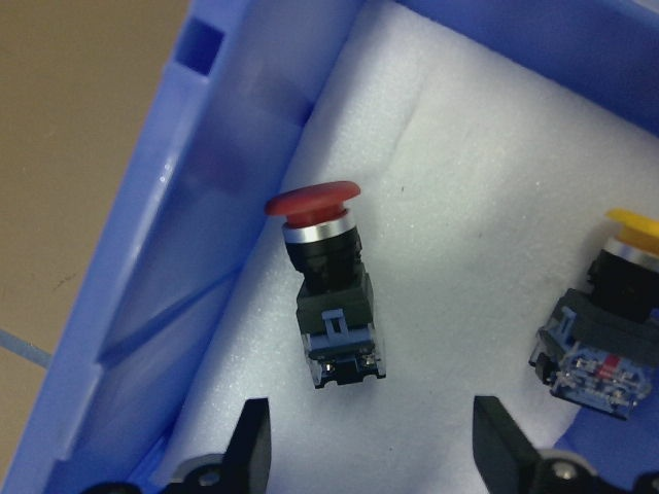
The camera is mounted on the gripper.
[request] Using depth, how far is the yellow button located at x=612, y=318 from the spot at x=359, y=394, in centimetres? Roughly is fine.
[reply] 11
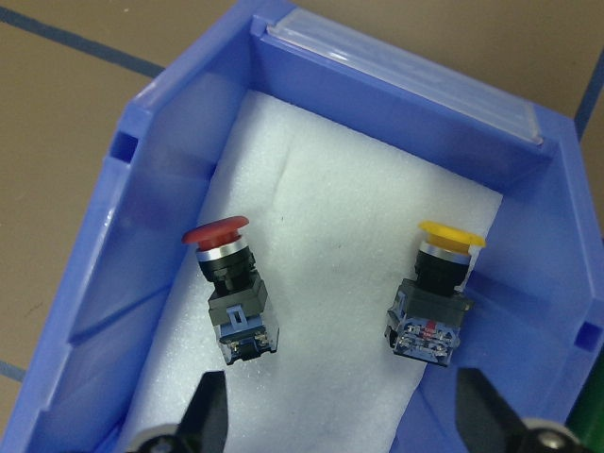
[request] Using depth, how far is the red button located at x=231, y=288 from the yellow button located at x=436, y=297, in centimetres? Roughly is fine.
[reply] 11
